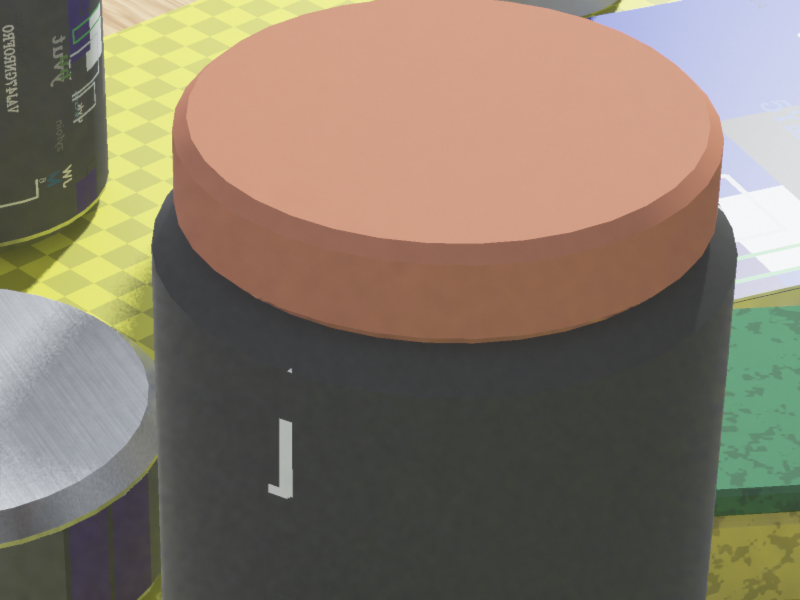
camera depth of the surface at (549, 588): 0.392 metres
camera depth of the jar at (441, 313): 0.370 metres
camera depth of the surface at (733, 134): 0.670 metres
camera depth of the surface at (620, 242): 0.372 metres
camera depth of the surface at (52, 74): 0.622 metres
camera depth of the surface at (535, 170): 0.384 metres
